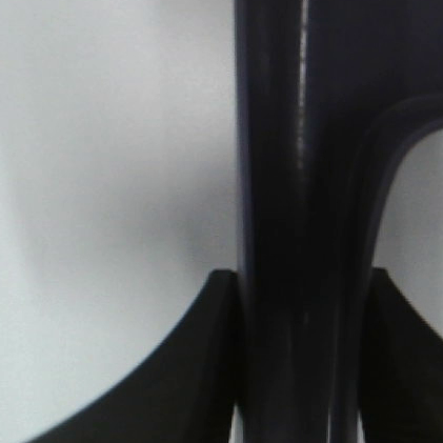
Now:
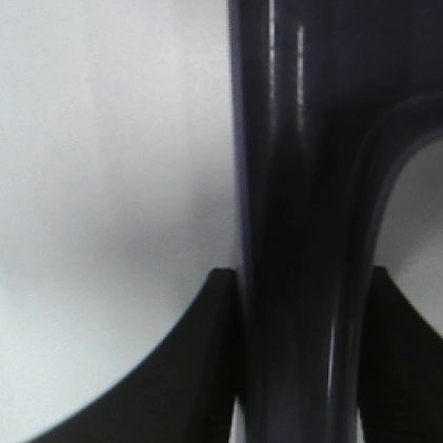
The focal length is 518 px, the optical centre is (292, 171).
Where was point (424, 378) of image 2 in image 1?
on the gripper
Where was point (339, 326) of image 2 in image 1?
moved
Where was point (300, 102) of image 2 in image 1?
moved
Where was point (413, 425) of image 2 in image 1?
on the gripper
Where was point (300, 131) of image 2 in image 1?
moved
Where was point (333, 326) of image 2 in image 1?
moved
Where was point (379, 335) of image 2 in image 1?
on the gripper
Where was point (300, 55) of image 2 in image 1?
moved
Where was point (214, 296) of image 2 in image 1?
on the gripper
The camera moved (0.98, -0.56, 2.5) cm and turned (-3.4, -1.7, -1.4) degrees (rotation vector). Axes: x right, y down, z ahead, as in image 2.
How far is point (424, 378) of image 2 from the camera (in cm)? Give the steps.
Same point in image 1: it moves with the camera, so can't triangulate
Estimated depth ≈ 7.6 cm
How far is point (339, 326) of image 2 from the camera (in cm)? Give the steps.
Same point in image 1: it moved, so can't triangulate
Estimated depth ≈ 11.7 cm
